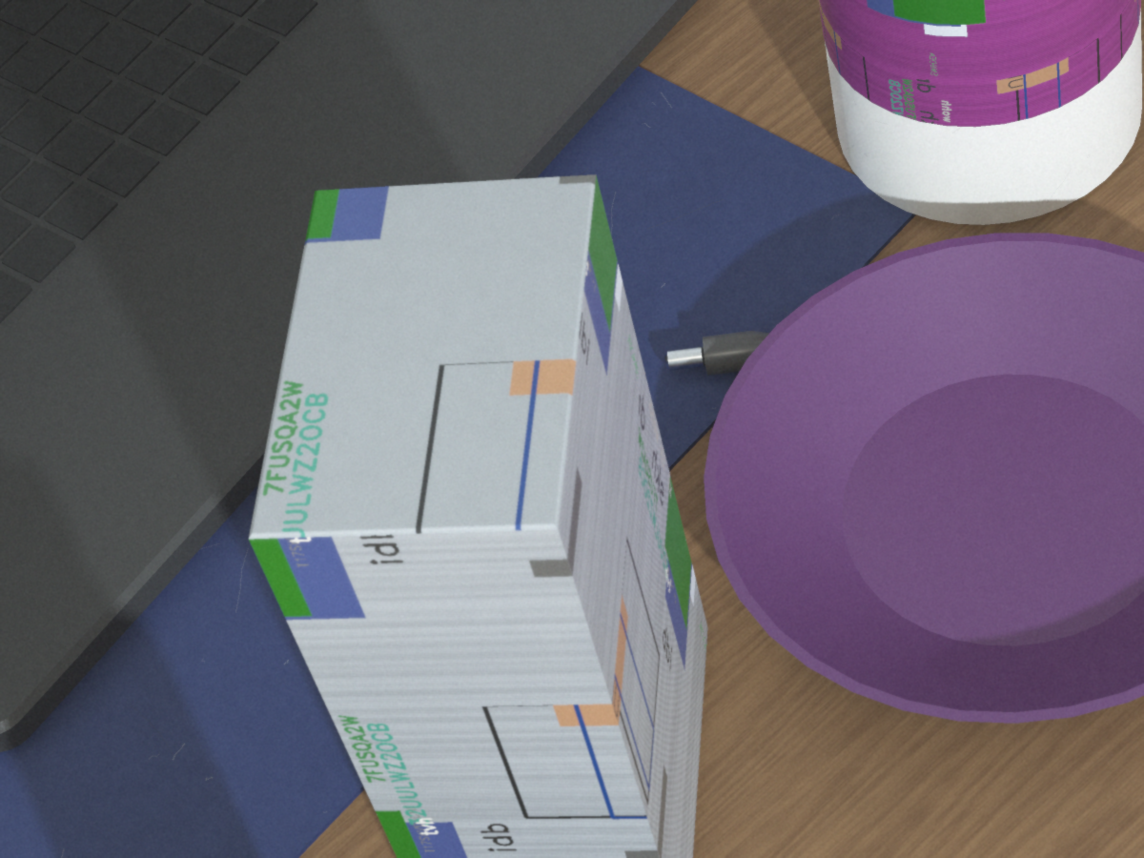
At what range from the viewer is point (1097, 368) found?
721mm

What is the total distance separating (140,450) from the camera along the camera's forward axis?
0.75 metres

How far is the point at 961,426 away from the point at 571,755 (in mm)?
190

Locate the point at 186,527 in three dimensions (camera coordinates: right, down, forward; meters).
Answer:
(-0.104, 0.027, 0.734)

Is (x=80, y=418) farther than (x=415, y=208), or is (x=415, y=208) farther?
(x=80, y=418)

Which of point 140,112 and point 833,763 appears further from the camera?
point 140,112

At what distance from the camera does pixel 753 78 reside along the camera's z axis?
2.683 feet

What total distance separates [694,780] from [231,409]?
18.0 cm

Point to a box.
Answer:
(485, 525)

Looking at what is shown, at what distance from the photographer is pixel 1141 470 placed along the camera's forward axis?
2.302 ft

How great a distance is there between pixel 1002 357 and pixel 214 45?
276mm

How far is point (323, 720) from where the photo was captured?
70.2 centimetres

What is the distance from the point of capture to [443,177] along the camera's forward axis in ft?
2.61

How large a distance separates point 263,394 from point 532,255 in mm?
221

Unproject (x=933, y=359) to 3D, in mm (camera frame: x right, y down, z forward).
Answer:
(97, -19, 731)

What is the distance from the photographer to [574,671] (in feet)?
1.80

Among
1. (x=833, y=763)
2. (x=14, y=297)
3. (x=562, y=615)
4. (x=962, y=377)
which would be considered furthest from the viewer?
(x=14, y=297)

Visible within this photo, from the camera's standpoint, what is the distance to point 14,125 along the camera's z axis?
2.758 feet
